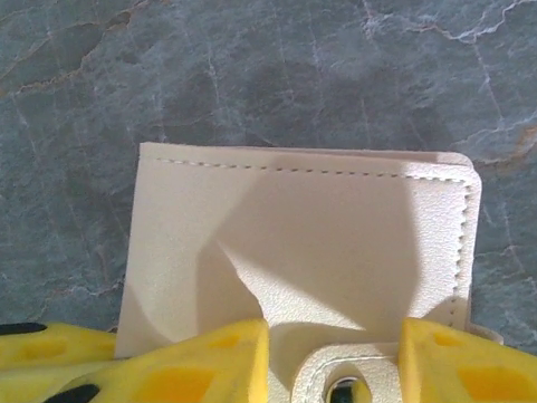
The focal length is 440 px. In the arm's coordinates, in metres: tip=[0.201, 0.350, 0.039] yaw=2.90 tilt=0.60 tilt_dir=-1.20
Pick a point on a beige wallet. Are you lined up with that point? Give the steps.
Beige wallet: pixel (332, 245)
Where the gripper would land, going straight down: (336, 339)
Offset right in the picture ≈ -0.001 m
Offset up in the picture ≈ 0.020 m
Picture right, in the arm's axes = (cos(yaw), sin(yaw)) = (cos(2.90), sin(2.90)) = (-0.971, 0.239)
Picture up, in the arm's axes = (-sin(yaw), cos(yaw)) = (-0.239, -0.971)
Move = offset right × picture right + offset up × picture up = -0.001 × (-0.971, 0.239) + 0.020 × (-0.239, -0.971) = (-0.004, -0.020) m
New position = tip + move = (0.201, 0.350) + (-0.004, -0.020) = (0.197, 0.330) m
Length of the move = √((-0.004)² + (-0.020)²) = 0.02040 m
Lined up (within 0.02 m)? 0.02040 ≥ 0.02, so no
